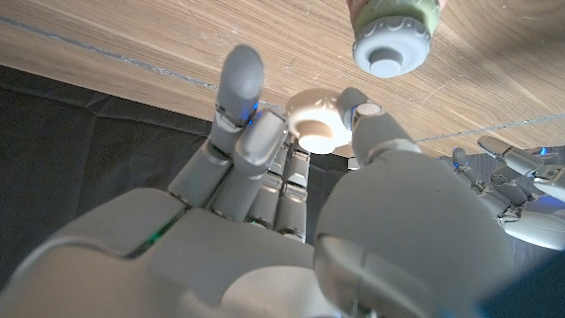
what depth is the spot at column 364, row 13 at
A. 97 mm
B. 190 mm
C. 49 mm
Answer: B.
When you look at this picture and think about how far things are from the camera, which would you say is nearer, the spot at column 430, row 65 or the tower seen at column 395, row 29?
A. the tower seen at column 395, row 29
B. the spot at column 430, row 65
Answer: A.
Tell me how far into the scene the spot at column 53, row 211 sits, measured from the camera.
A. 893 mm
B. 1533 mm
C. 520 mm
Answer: C.
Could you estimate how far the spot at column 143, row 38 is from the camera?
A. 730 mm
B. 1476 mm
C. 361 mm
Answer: C.
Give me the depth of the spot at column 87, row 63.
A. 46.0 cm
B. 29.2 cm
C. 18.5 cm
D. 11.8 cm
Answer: A.
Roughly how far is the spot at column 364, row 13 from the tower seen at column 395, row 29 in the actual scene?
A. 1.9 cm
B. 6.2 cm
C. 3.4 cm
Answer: C.
